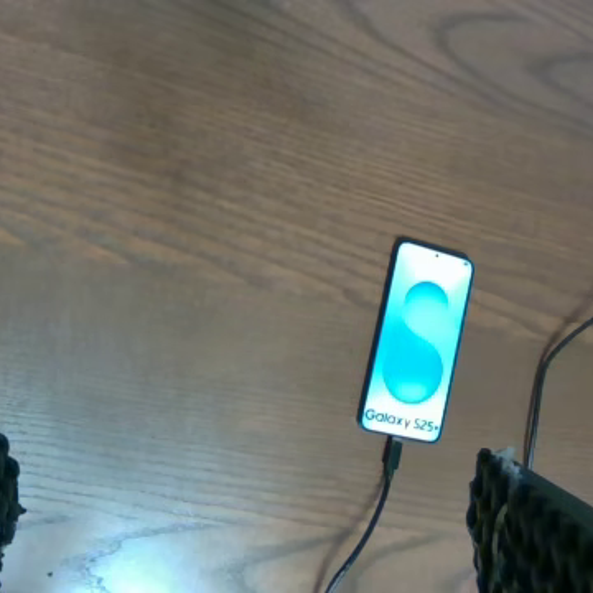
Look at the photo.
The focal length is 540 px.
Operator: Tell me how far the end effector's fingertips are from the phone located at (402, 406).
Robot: 0.370 m
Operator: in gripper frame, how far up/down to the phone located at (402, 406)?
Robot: 0.200 m down
